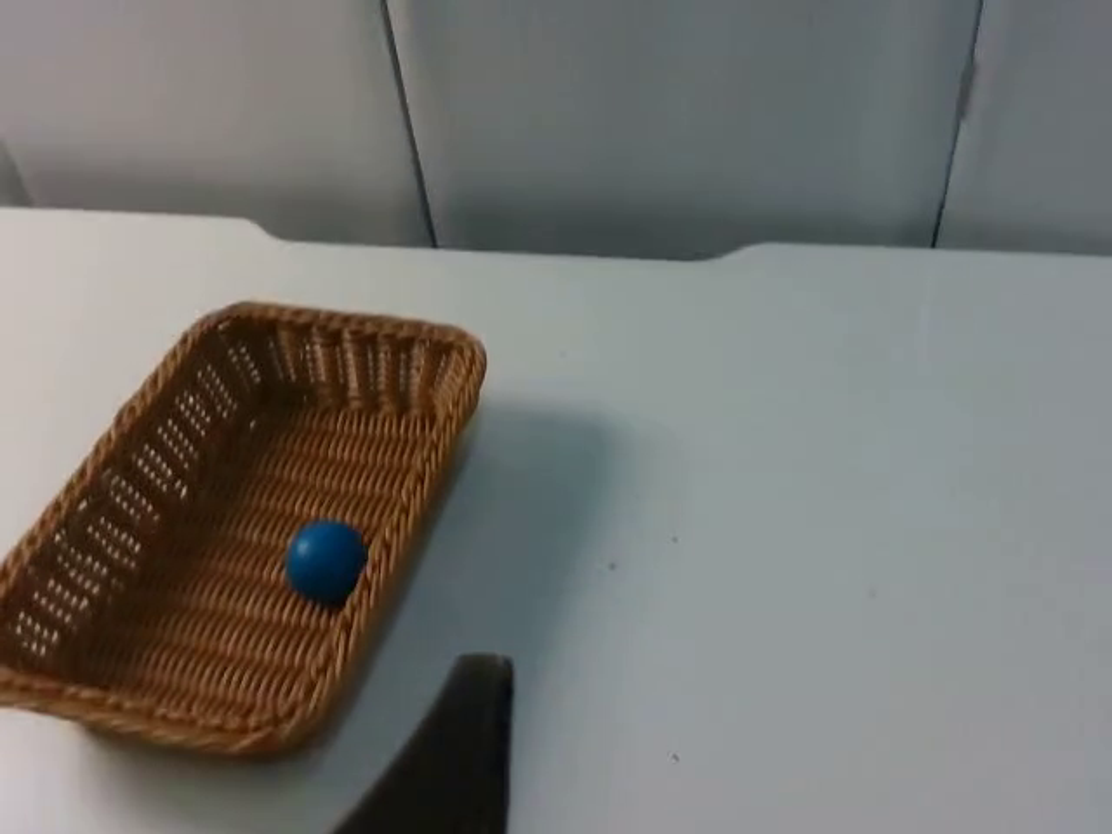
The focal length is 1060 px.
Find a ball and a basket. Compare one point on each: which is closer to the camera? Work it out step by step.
Ball: at (327, 562), depth ≈ 52.3 cm
Basket: at (348, 322), depth ≈ 62.8 cm
Comparison: 52.3 < 62.8
Closer to the camera: ball
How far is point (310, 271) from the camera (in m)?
0.798
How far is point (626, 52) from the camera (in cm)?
72.4
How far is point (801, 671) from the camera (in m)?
0.499
